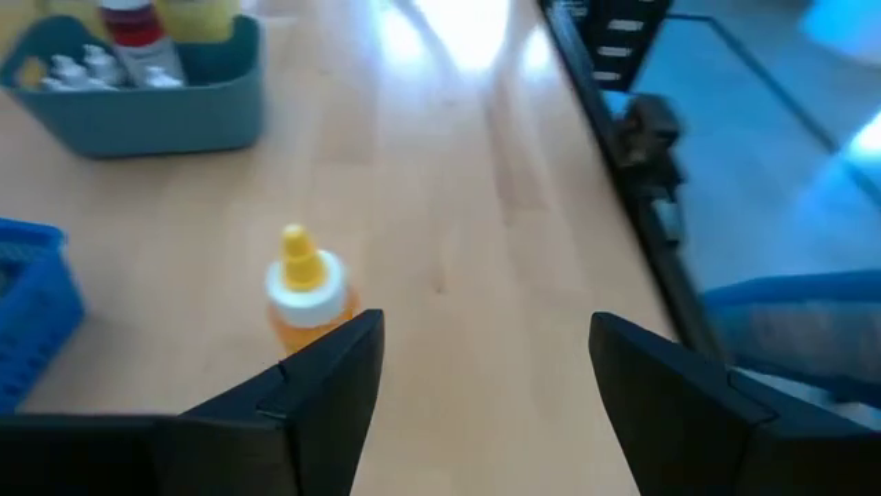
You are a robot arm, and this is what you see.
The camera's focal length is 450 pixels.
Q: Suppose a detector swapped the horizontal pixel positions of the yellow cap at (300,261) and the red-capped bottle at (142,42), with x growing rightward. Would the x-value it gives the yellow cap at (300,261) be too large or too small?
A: too small
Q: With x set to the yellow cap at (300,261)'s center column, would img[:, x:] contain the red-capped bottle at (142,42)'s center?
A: no
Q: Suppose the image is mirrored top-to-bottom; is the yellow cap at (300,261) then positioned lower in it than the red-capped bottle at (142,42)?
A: no
